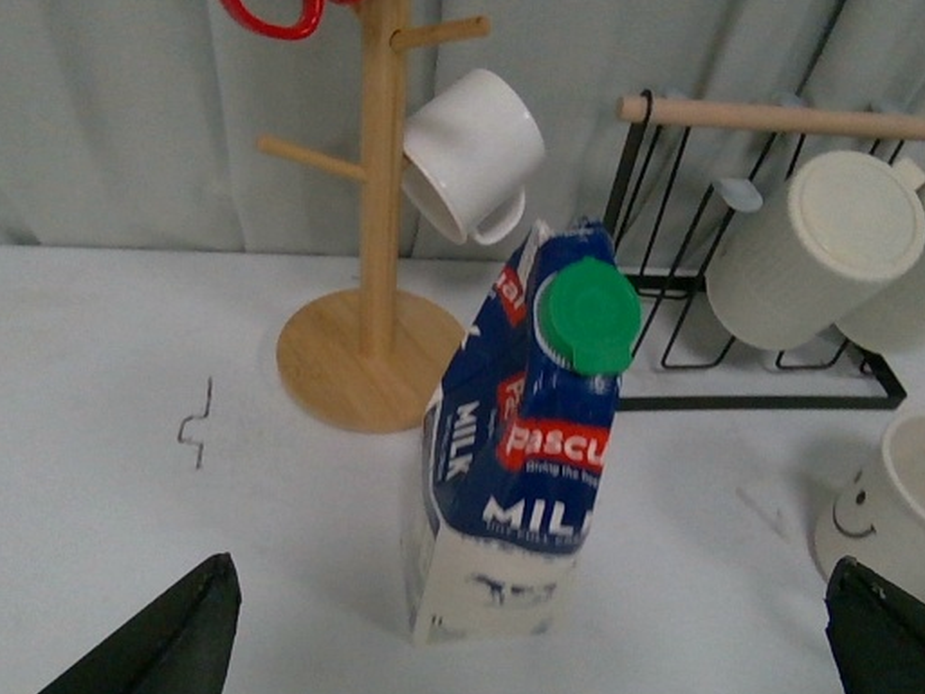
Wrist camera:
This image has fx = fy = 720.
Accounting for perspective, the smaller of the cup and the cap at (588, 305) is the cap.
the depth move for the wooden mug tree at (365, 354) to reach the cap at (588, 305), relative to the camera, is closer
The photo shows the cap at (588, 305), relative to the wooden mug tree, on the right.
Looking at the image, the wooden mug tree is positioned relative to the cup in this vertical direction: down.
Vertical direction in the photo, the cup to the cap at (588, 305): down.
